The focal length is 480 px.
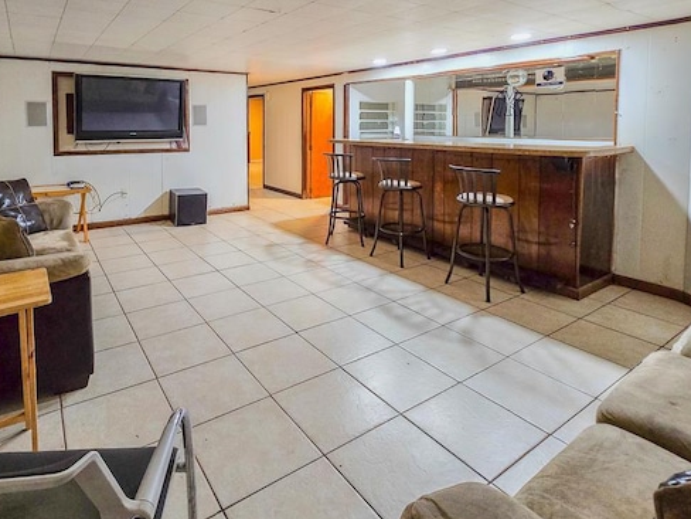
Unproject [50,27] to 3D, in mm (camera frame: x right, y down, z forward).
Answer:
(-2600, -2038, 4045)

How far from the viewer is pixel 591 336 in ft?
10.9

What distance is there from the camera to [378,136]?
8003 mm

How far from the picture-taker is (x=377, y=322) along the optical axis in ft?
11.4

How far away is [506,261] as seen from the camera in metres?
4.40

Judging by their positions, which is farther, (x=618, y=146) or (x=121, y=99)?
(x=121, y=99)

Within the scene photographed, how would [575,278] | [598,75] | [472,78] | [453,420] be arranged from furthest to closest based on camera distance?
[472,78]
[598,75]
[575,278]
[453,420]

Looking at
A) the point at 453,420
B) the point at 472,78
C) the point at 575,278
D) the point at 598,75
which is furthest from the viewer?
the point at 472,78

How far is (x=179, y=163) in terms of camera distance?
23.3 feet

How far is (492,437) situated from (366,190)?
4199 mm

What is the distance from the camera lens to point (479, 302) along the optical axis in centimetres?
387

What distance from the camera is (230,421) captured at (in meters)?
2.27

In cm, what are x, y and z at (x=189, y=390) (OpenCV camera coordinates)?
(-84, 70, 253)

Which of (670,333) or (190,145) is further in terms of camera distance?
(190,145)

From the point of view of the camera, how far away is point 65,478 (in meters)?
0.68

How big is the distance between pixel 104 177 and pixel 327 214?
10.7 feet

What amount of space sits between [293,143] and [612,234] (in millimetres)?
6009

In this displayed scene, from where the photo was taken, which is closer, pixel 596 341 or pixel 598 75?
pixel 596 341

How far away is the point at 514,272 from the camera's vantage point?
4.37m

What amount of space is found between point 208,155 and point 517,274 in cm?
512

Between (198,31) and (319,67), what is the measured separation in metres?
2.93

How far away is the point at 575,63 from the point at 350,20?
2.36 metres

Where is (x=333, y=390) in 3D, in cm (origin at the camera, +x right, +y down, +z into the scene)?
(-7, 69, 257)
